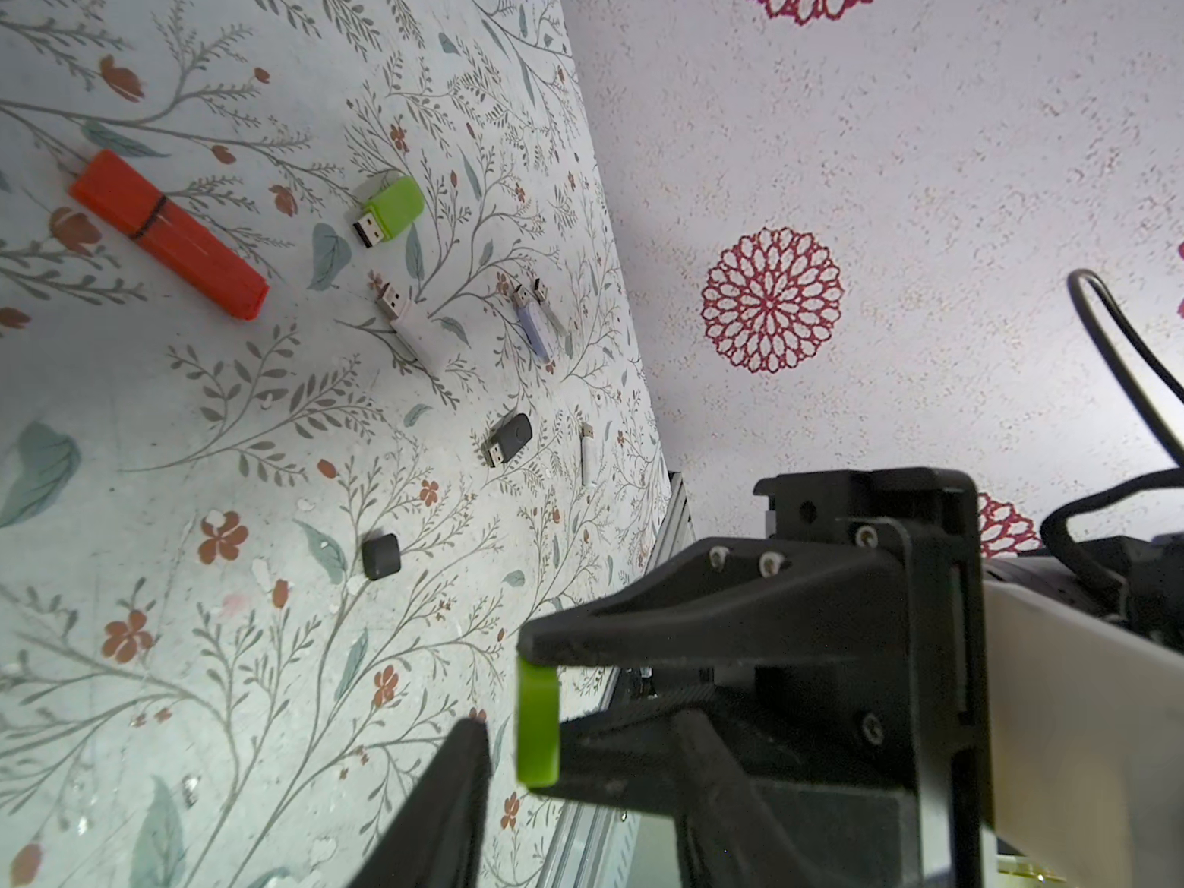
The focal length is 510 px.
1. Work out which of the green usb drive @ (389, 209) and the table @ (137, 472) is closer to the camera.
the table
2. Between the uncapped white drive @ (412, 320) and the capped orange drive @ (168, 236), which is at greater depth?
the uncapped white drive
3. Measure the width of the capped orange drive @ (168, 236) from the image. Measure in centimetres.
1.8 cm
